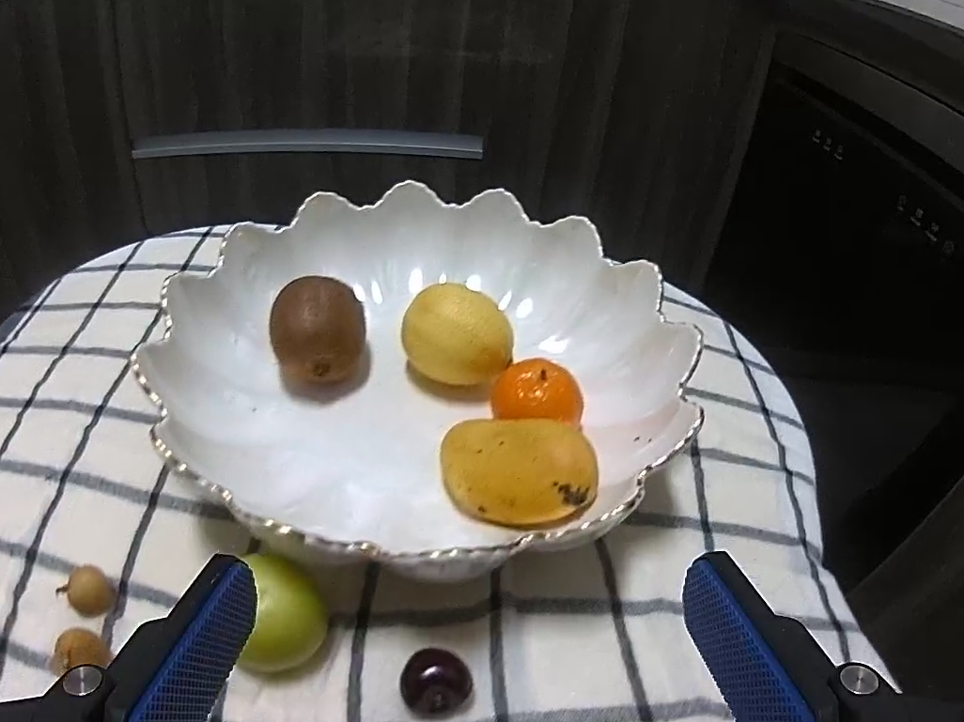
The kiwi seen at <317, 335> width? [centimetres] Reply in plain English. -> The estimated width of the kiwi seen at <317, 335> is 5.2 centimetres.
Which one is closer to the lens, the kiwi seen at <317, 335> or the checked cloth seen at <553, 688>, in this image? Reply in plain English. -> In this photo, of the kiwi seen at <317, 335> and the checked cloth seen at <553, 688>, the one closer to the camera is the checked cloth.
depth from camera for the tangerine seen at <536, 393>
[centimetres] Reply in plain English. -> The tangerine seen at <536, 393> appears at a camera distance of 28.2 centimetres.
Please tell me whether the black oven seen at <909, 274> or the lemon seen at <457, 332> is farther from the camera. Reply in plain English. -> In terms of distance to the camera, between the black oven seen at <909, 274> and the lemon seen at <457, 332> the larger belongs to the black oven.
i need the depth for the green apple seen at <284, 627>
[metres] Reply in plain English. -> The camera sees the green apple seen at <284, 627> at a depth of 0.193 metres.
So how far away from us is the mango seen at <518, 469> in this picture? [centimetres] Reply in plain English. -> The z-distance from the camera to the mango seen at <518, 469> is 24.4 centimetres.
